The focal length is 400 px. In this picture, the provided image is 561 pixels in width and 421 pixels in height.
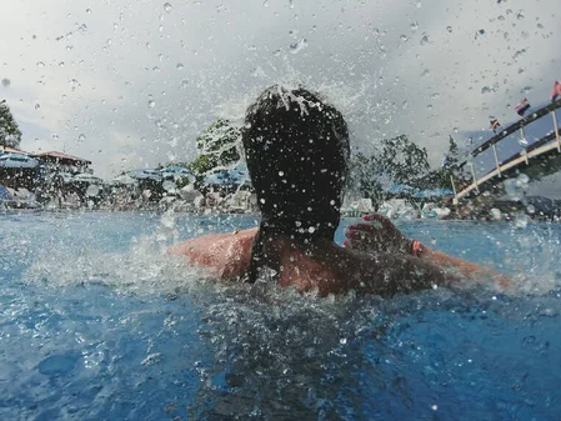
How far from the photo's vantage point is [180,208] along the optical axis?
49.8 ft

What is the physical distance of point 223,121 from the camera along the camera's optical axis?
2.46m

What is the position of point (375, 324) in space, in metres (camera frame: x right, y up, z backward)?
(0.44, -0.53, -1.90)

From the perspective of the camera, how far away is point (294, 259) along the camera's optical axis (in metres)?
2.09

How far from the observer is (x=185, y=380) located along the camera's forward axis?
140 centimetres

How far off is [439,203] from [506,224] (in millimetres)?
2801

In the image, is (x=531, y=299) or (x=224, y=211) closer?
(x=531, y=299)

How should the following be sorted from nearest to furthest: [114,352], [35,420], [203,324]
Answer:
1. [35,420]
2. [114,352]
3. [203,324]

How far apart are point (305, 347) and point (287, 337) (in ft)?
0.36

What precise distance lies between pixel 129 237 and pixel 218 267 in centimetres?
477

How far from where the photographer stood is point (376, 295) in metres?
2.14

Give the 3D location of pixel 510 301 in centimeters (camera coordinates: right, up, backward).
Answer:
(120, -48, -214)

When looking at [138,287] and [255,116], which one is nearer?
[255,116]

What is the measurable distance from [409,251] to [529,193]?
361 cm

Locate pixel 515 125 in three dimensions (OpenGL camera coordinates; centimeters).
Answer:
(297, 108, -520)

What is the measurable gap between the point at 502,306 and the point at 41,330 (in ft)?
7.31

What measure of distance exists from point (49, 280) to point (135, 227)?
653 cm

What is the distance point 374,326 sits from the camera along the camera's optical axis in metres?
1.88

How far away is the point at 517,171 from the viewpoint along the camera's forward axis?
1184 cm

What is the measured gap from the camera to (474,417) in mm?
1247

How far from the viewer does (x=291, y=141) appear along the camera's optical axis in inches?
77.3

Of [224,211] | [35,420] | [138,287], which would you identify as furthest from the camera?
[224,211]

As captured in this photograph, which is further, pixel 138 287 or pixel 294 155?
pixel 138 287
